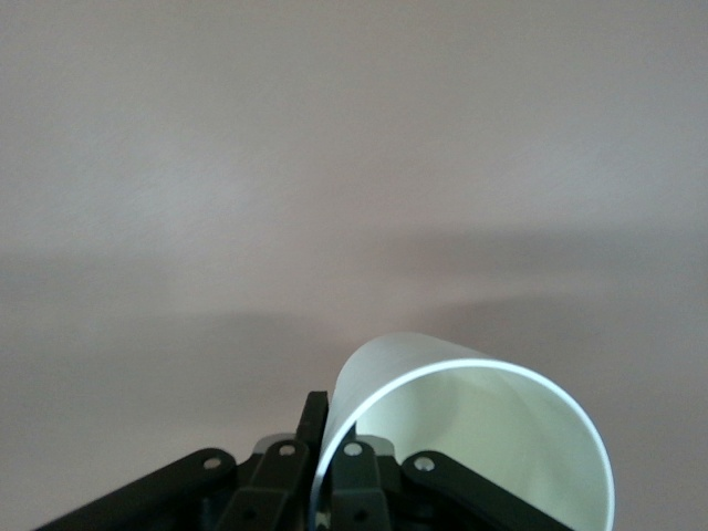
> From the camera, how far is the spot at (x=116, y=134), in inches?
10.8
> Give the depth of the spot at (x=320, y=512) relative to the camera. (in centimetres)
11.4
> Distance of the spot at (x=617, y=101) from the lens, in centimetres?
27.8
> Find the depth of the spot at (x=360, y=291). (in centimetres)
28.7
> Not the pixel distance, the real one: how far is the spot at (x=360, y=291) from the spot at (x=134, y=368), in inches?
6.4
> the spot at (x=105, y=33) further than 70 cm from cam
no
